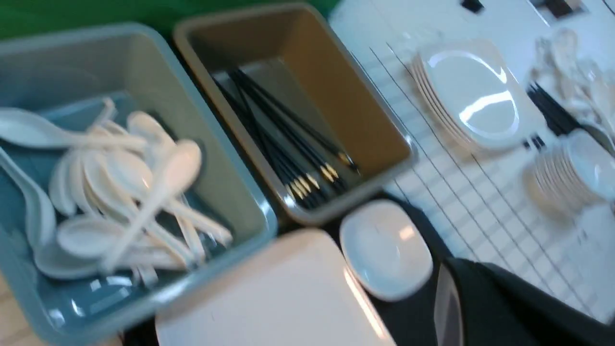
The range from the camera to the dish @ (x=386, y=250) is 596 millimeters.
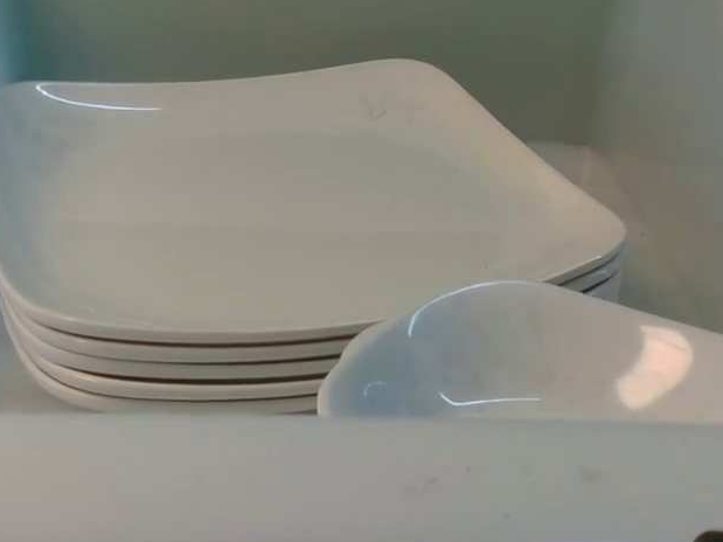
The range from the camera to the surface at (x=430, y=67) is 566 millimeters.
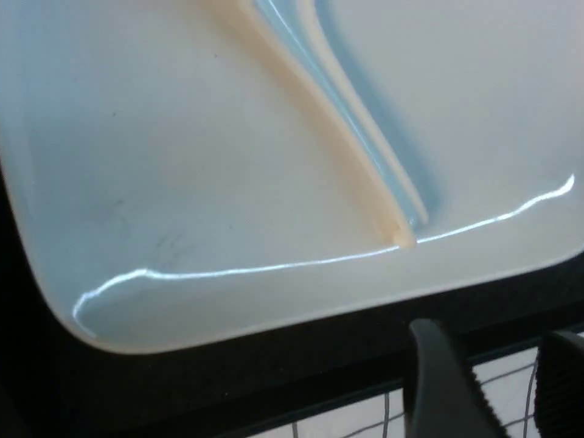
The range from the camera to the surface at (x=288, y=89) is 185 millimeters.
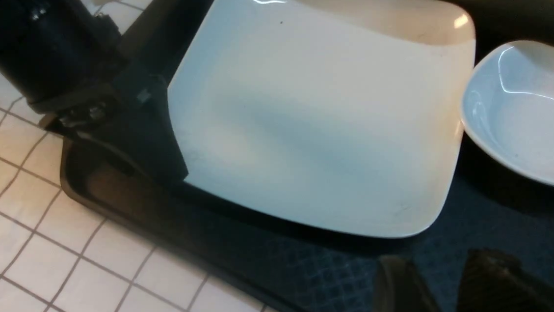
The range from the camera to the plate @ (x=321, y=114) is 387 millimeters.
